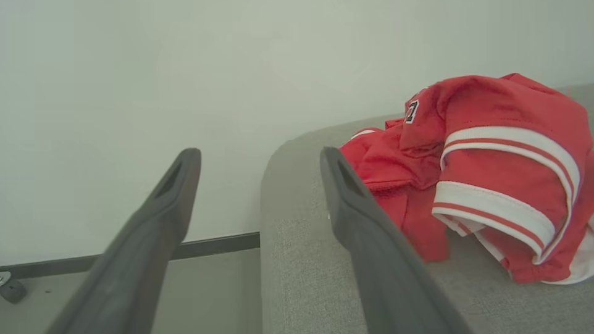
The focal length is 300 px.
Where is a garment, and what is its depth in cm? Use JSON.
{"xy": [470, 167], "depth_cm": 21.5}
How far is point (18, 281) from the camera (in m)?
0.73
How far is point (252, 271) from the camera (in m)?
0.70
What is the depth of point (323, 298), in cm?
26.5
